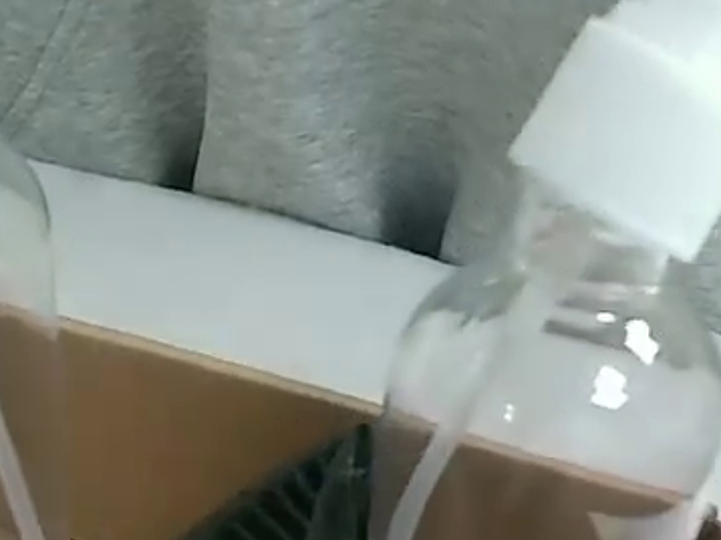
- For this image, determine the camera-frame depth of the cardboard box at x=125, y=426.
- Roughly 0.178 meters.
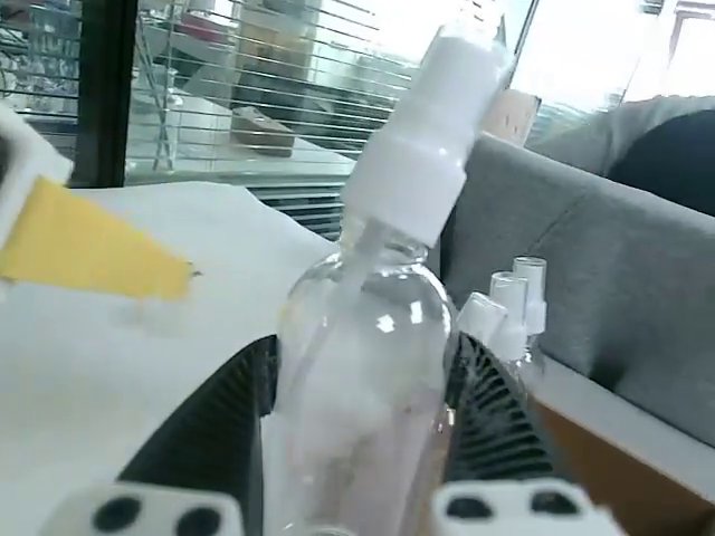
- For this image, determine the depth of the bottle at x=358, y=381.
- Roughly 0.114 meters.
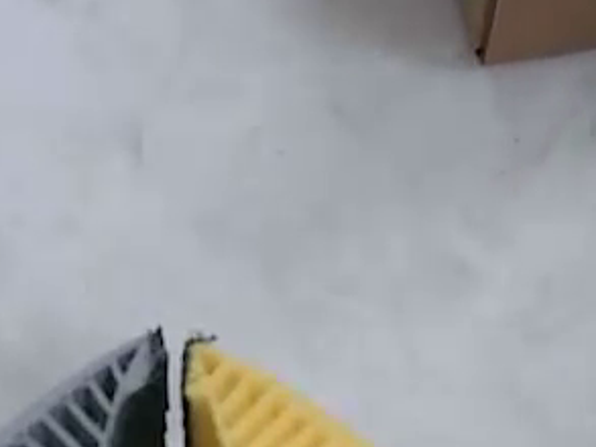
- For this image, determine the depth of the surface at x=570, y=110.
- Roughly 0.188 meters.
